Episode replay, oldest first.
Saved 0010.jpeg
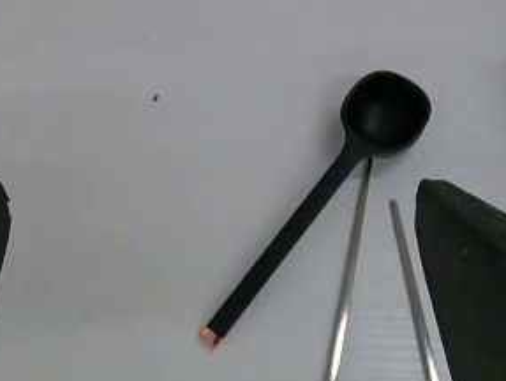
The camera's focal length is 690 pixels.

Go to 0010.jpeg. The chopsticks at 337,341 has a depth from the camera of 35.3 centimeters.
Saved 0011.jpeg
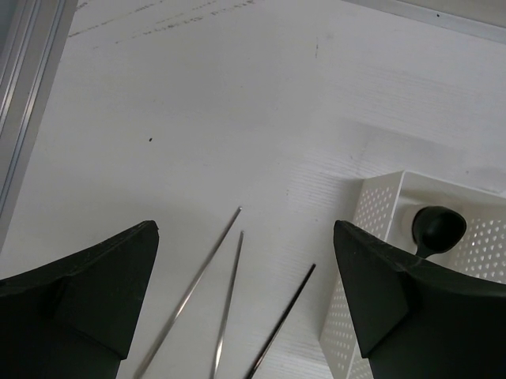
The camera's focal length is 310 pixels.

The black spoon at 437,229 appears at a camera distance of 30.5 centimeters.
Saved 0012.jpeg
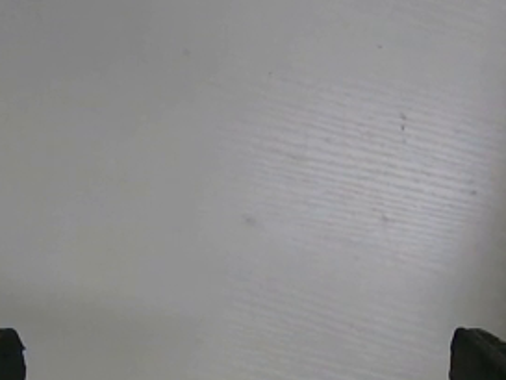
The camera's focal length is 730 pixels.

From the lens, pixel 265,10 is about 32.1 centimeters away.
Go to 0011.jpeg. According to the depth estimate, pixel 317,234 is 35.6 centimeters from the camera.
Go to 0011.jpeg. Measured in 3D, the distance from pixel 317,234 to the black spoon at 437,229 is 12.1 centimeters.
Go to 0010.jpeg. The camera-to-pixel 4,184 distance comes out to 39.6 centimeters.
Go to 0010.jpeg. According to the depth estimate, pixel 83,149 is 40.3 centimeters from the camera.
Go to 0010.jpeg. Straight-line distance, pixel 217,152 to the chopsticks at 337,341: 12.4 centimeters.
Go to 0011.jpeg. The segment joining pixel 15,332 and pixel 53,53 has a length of 42.8 centimeters.
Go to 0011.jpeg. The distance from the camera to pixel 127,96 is 36.5 centimeters.
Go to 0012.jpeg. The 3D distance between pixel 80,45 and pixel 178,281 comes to 10.6 centimeters.
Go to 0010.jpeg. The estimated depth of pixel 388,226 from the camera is 37.8 centimeters.
